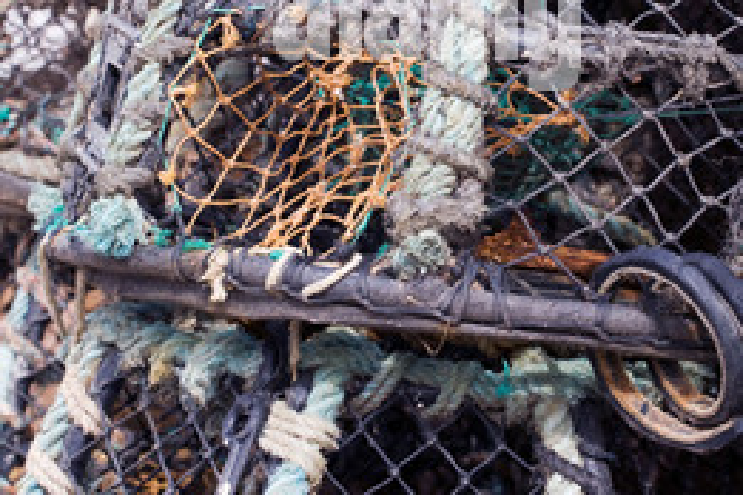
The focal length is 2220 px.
Is the metal bar seen at (385, 300)'s width under 0.05 metres?
Yes
how far away is the thick rope seen at (468, 44) from the metal bar seen at (385, 300)
[m]
0.19
